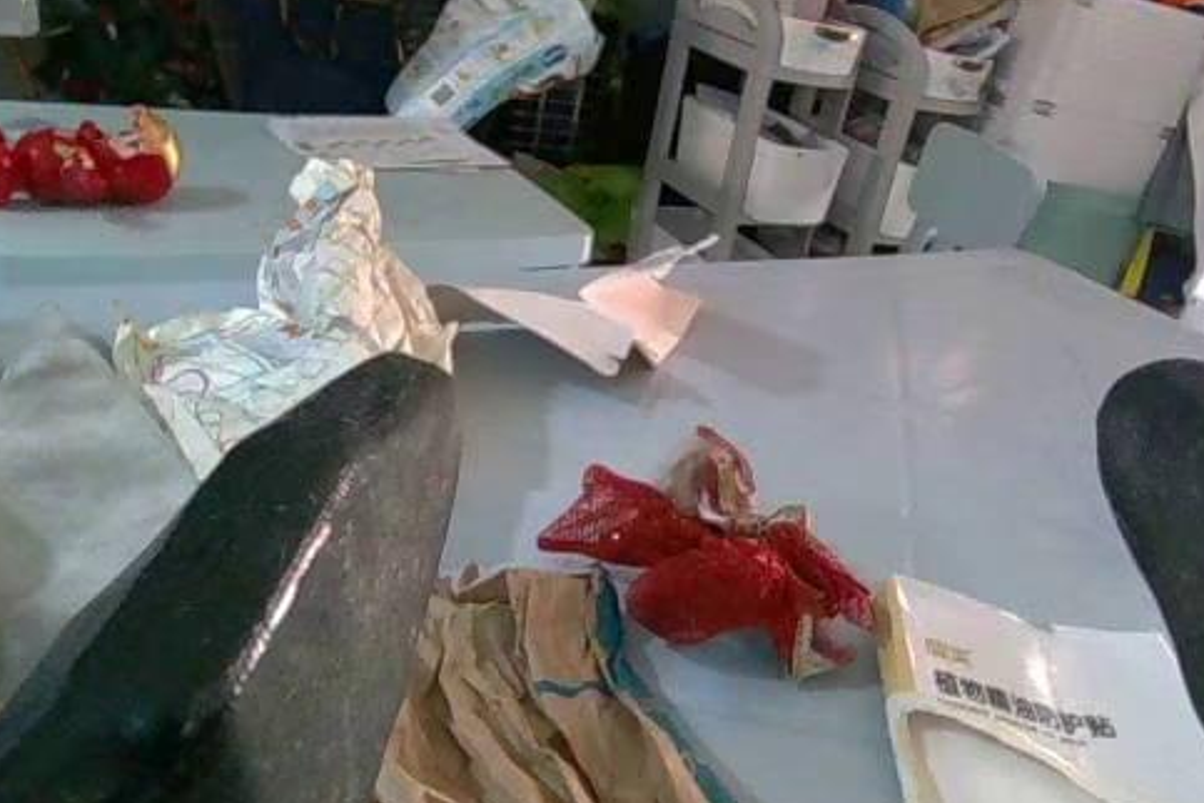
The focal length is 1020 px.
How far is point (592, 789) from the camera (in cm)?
21.2
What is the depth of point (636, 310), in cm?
45.9
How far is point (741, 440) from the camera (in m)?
0.40
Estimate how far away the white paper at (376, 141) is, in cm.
143.5
